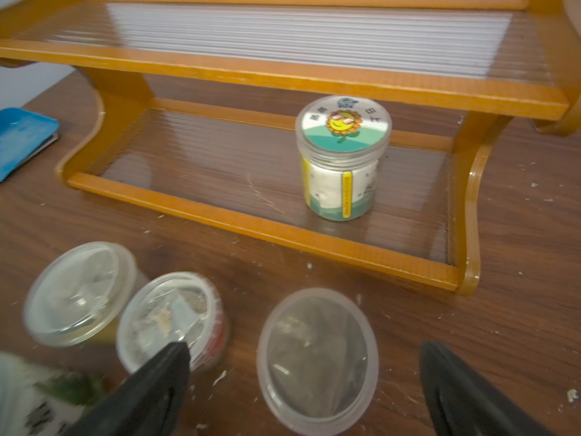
To center the gripper on the white-lidded jar at (343, 125), go left or right? Answer: right
Range to the white-lidded jar at (343, 125) in mm? Answer: 231 millimeters
